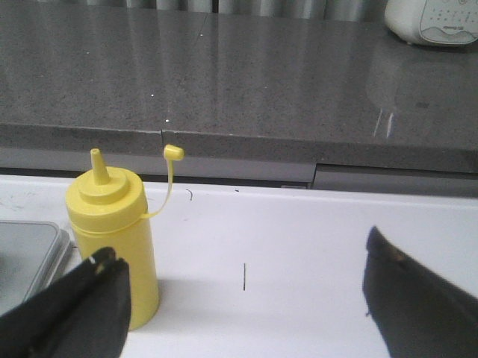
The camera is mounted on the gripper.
quick check: the bottle left or right of the tool tip

left

Would the gripper still be short of the bottle after advancing 30 centimetres in the direction it points? Answer yes or no.

no

